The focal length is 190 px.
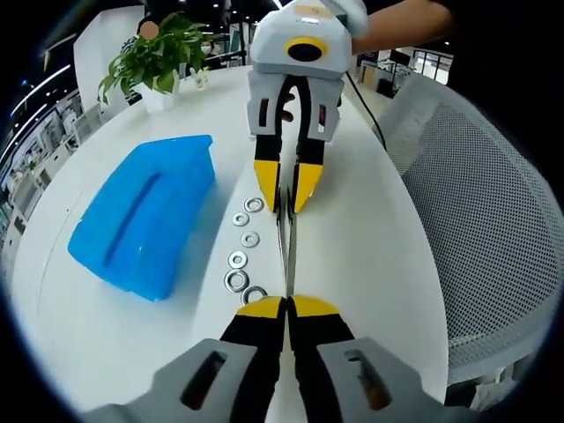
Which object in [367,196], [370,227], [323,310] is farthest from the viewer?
[367,196]

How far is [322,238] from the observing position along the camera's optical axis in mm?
160

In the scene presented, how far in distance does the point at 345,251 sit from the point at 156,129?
46.8 cm

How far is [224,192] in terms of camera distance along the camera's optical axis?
195 millimetres

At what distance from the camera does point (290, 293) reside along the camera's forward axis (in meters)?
0.13

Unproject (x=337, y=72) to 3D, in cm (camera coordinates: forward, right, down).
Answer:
(11.3, 4.0, -11.1)

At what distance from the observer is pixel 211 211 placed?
0.18 metres

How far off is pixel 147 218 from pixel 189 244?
0.07 m

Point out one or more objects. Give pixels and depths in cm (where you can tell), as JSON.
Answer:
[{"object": "tweezers", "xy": [288, 256], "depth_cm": 14.9}, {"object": "container", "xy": [142, 216], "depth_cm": 16.7}, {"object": "grey mesh chair", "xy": [493, 221]}, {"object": "washers", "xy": [240, 257], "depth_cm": 14.7}]

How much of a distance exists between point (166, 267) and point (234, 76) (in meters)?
1.04

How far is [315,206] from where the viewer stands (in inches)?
7.24

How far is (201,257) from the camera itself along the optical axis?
145 millimetres

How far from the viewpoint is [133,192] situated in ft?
0.58

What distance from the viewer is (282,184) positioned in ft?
0.67

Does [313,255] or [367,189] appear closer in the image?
[313,255]

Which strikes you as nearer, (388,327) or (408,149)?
(388,327)

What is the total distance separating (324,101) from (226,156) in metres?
0.15

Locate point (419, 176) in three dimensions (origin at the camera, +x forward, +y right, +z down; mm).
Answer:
(232, 207, -56)
